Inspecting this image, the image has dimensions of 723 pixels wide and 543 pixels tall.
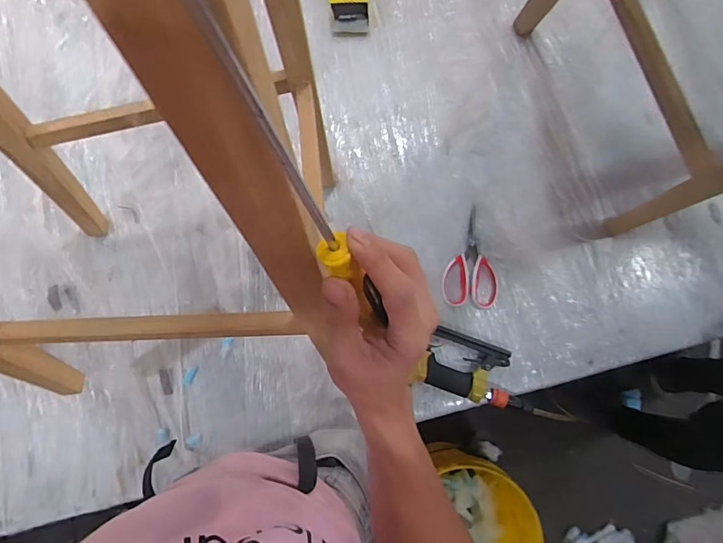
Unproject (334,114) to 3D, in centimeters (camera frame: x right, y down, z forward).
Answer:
(-5.2, -29.6, 84.6)

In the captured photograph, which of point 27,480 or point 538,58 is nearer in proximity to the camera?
point 27,480

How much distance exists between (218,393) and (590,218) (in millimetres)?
741

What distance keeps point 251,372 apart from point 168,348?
0.496ft

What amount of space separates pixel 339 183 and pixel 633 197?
1.789 feet

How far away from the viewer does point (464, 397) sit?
0.769m

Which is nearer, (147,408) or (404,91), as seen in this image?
(147,408)

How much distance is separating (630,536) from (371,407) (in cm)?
150.5

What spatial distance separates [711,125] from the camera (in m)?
0.976

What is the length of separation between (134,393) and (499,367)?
636mm

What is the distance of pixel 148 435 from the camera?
30.15 inches

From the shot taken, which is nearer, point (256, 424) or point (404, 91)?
point (256, 424)

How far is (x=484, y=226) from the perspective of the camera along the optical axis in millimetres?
828

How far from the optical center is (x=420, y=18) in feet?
2.875

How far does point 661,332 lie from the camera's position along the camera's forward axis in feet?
2.636

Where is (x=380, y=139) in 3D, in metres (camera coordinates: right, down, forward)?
(0.035, -0.249, 0.844)

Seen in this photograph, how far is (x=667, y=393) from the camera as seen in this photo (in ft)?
4.958

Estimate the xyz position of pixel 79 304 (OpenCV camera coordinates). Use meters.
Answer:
(-0.496, 0.058, 0.789)

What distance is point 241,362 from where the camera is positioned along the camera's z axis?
2.585ft

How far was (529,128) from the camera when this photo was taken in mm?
835

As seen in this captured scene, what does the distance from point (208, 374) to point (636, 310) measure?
0.773m
